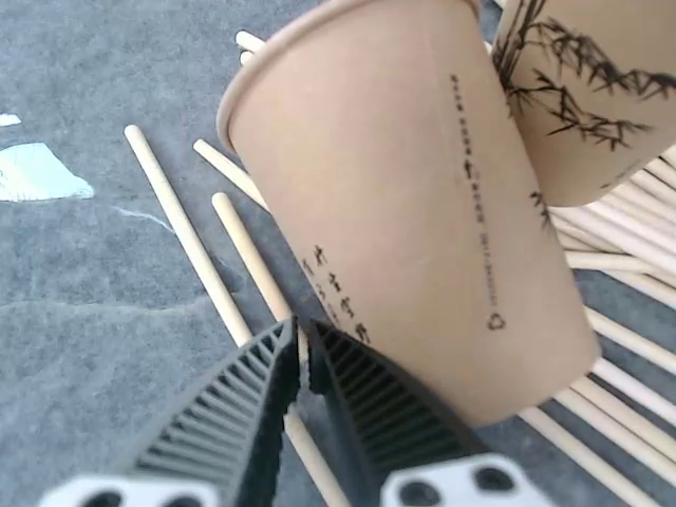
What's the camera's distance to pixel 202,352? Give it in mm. Around 153 mm
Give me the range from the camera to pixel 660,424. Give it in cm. Around 14.5 cm
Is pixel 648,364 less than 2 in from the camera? No
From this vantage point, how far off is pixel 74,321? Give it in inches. Around 6.1 in
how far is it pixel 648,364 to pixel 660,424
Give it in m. Around 0.018 m
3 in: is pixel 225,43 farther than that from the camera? Yes
